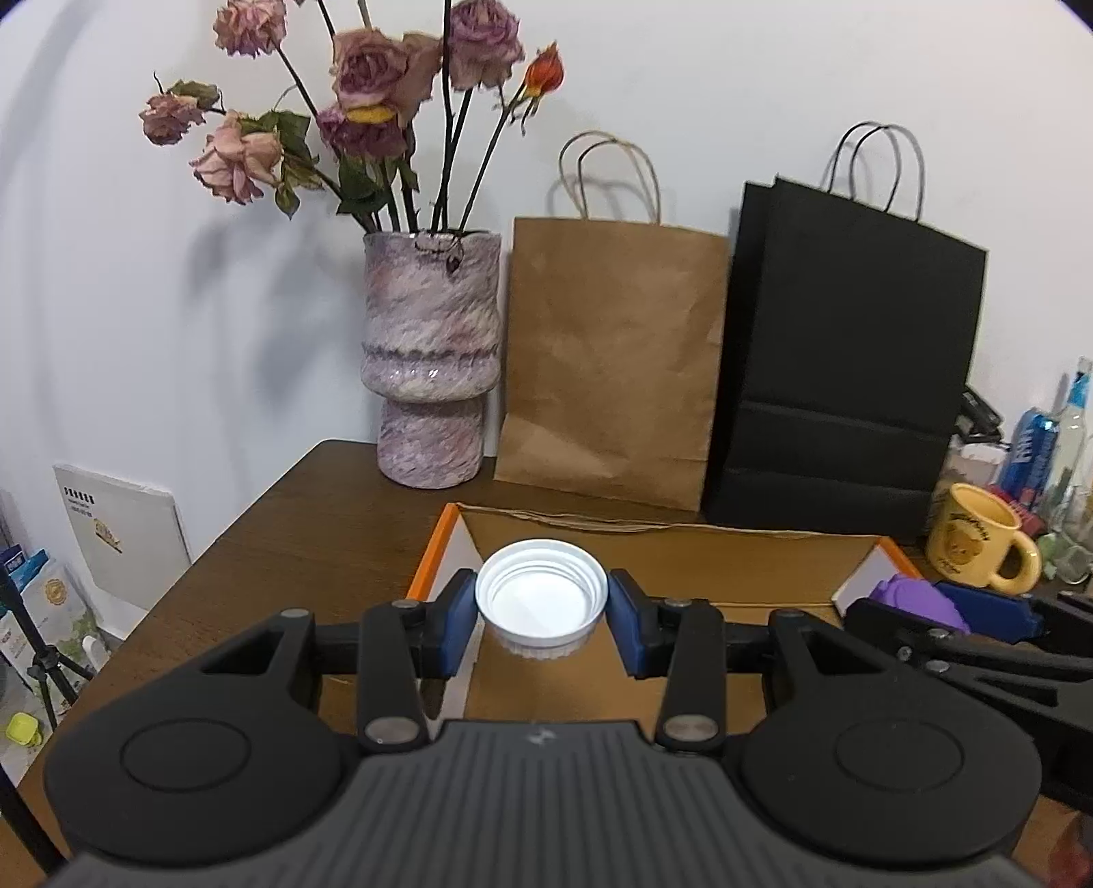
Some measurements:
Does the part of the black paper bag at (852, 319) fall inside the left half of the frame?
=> No.
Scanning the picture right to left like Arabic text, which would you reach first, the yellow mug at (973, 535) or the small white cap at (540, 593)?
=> The yellow mug.
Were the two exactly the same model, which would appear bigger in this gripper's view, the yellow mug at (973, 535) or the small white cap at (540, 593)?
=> The small white cap.
